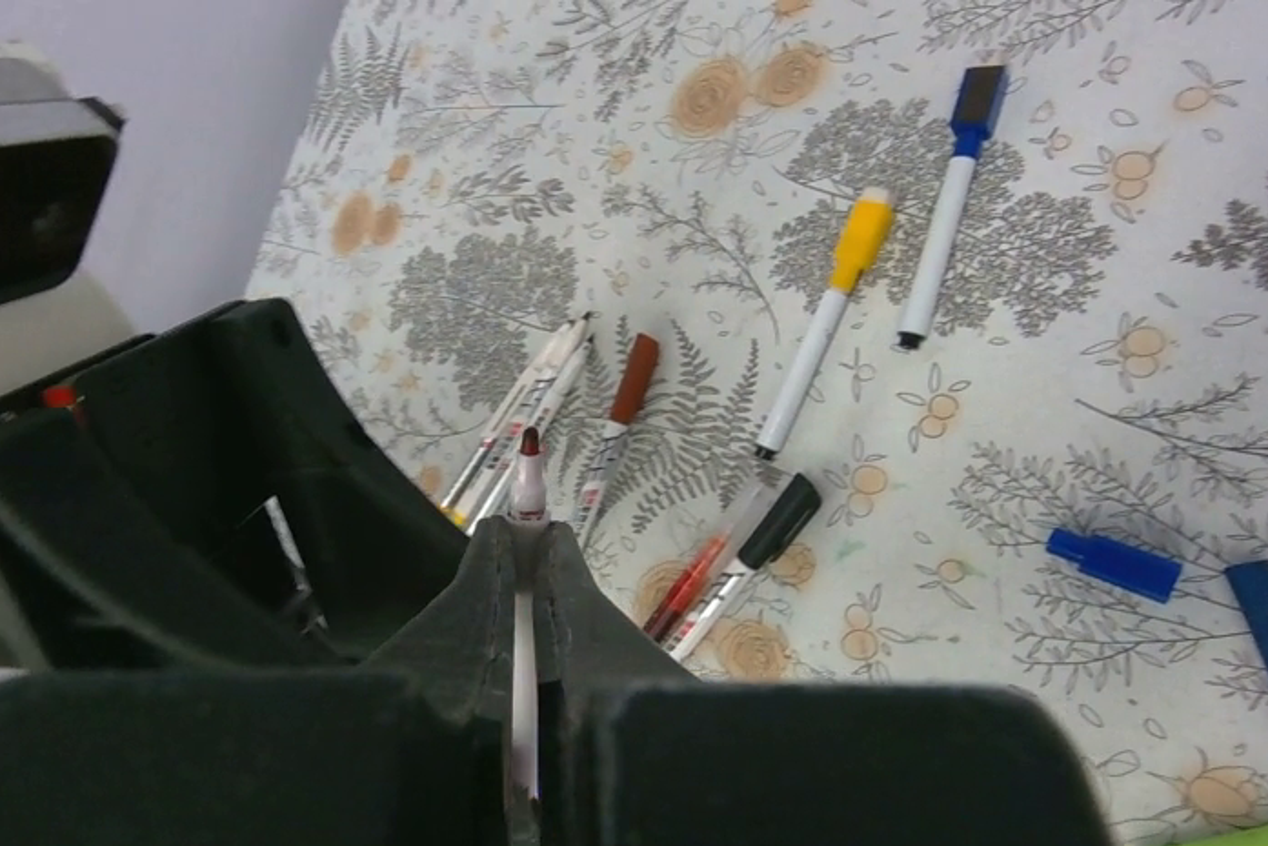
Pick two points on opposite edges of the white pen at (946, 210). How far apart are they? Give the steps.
Physical size ≈ 10.4 cm
Endpoints: (906, 350), (989, 65)
Size in the image = √((989 - 906)² + (350 - 65)²) = 297 px
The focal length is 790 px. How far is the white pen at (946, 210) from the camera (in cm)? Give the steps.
Distance = focal length × physical size / size in the image = 790 × 10.4 / 297 = 27.7 cm
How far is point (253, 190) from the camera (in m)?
0.663
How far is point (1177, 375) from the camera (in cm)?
23.9
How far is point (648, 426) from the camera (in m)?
0.364
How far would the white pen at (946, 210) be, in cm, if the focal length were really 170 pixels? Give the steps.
Distance = focal length × physical size / size in the image = 170 × 10.4 / 297 = 6.0 cm
